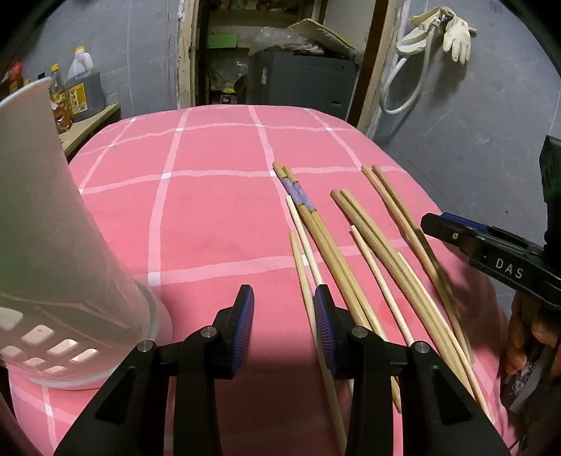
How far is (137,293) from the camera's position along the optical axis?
8.1cm

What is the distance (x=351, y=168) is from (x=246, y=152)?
0.12m

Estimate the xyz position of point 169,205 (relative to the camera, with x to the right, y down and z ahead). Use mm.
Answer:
(-90, -25, 155)

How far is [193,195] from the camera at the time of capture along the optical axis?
16.6cm

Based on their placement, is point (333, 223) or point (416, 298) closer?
point (416, 298)

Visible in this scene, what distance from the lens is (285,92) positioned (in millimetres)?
894

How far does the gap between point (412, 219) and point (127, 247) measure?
249mm

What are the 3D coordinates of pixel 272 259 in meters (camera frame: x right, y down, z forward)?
(-0.006, 0.015, 0.143)

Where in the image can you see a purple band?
(298, 190)

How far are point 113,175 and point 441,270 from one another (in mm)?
329

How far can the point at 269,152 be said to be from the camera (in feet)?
0.74

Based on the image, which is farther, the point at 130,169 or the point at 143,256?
the point at 130,169

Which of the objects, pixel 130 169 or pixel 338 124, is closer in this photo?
pixel 130 169

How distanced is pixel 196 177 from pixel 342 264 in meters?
0.14

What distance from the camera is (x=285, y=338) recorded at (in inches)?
4.36

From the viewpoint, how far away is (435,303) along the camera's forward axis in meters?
0.13

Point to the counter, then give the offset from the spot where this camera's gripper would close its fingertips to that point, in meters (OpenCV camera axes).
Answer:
(210, 210), offset (-0.055, -0.055, 0.029)

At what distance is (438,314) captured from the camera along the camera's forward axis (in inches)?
4.73

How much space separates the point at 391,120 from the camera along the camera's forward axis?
0.73 m

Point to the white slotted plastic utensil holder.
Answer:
(52, 245)

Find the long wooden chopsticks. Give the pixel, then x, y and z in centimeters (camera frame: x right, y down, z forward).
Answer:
(340, 264), at (4.0, 1.9, 14.2)
